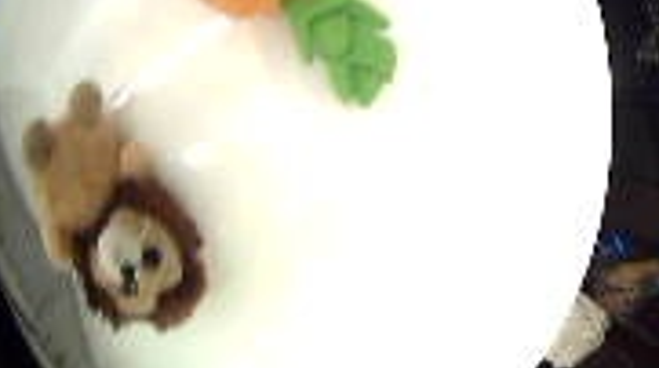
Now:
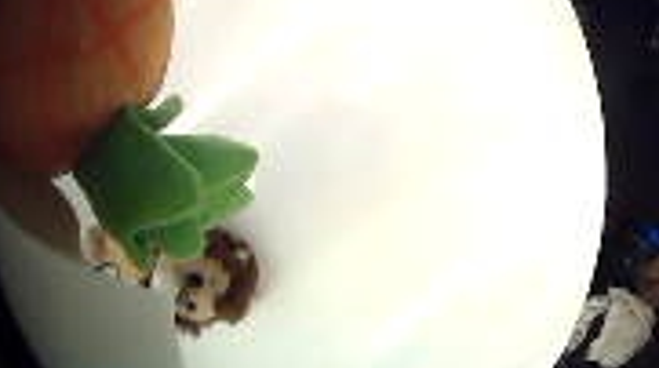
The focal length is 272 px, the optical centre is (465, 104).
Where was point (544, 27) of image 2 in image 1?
[569, 14]
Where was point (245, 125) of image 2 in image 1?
[211, 76]
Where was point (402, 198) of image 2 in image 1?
[395, 186]
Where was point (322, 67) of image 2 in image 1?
hidden
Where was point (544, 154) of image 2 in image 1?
[553, 151]
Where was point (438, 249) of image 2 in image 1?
[430, 248]
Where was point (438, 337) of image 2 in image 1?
[418, 343]
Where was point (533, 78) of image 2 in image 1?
[553, 66]
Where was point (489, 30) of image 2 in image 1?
[515, 6]
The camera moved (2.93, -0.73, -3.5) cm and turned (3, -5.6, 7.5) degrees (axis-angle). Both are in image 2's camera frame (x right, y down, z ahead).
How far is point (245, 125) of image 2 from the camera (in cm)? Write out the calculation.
Same point in image 1: (211, 76)
Lens distortion: too large to triangulate
Depth by eye ~ 17.5 cm
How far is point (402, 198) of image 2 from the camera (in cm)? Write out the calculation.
Same point in image 1: (395, 186)
Lens distortion: small
With the camera's turn undone = (395, 186) rotated by (-3, 5.6, -7.5) degrees = (434, 207)
Parallax in x = 434 - 402 = 32 px
Pixels from centre = 434 - 465 = -31 px
Depth = (focal length * move right - pixels from centre * move ahead) / parallax = (272 * 2.93 - (-31) * (-3.5)) / 32 = (796.96 - 108.5) / 32 = 688.46 / 32 = 21.5 cm
